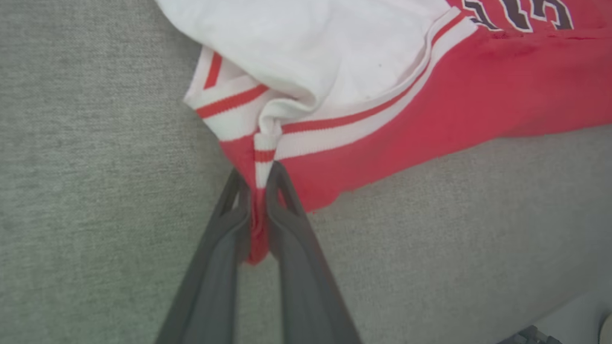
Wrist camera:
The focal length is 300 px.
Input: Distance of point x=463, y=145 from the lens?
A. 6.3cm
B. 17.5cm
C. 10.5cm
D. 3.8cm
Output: B
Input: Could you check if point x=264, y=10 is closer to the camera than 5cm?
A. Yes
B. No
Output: B
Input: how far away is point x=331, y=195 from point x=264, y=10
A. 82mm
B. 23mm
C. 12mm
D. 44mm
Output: A
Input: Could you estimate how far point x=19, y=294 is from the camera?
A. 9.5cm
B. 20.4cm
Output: A
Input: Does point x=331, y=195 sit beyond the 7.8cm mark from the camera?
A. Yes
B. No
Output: A
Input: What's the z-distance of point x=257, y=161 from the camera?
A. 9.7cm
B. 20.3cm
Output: A
